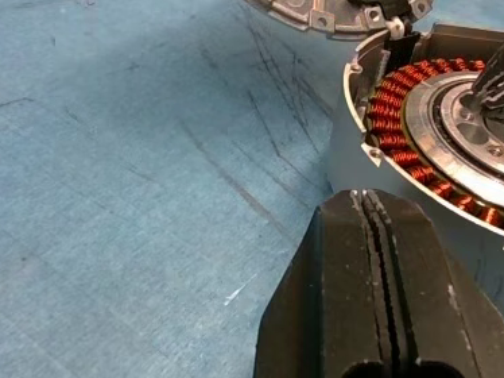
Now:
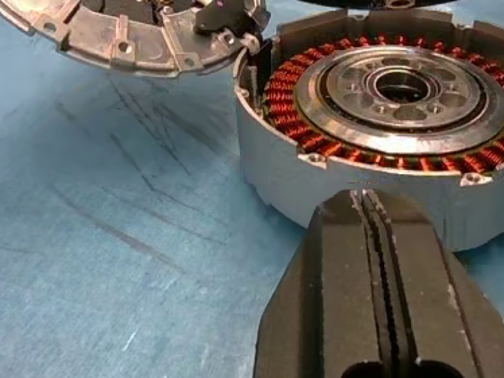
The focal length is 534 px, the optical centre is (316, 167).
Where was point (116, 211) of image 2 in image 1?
[241, 166]
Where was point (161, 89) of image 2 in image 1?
[302, 63]
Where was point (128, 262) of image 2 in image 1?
[244, 219]
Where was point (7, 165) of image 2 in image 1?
[147, 92]
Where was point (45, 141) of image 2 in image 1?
[185, 80]
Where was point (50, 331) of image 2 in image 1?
[159, 262]
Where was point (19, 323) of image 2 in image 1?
[131, 245]
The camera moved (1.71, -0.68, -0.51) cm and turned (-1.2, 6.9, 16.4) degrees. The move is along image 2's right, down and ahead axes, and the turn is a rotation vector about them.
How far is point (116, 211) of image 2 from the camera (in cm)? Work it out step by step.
Same point in image 1: (241, 166)
Lens distortion: small
With the camera's turn undone = (241, 166) rotated by (1.2, -6.9, -16.4) degrees = (176, 186)
Parallax in x = 176 − 116 = 60 px
Pixels from centre = 176 − 316 = -140 px
Depth = (focal length × move right − pixels from centre × move ahead) / parallax = (534 × 1.71 − (-140) × (-0.51)) / 60 = (913.14 − 71.4) / 60 = 841.74 / 60 = 14.0 cm
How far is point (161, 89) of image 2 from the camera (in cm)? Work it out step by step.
Same point in image 1: (302, 63)
Lens distortion: small
With the camera's turn undone = (302, 63) rotated by (1.2, -6.9, -16.4) degrees = (207, 68)
Parallax in x = 207 − 161 = 46 px
Pixels from centre = 207 − 316 = -109 px
Depth = (focal length × move right − pixels from centre × move ahead) / parallax = (534 × 1.71 − (-109) × (-0.51)) / 46 = (913.14 − 55.59) / 46 = 857.55 / 46 = 18.6 cm
